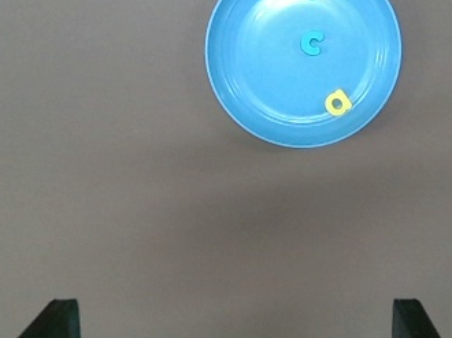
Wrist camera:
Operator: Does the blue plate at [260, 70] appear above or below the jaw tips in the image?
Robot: above
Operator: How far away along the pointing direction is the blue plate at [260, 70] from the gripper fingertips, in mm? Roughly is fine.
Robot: about 399 mm
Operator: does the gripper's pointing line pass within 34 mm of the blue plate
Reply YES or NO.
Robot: NO
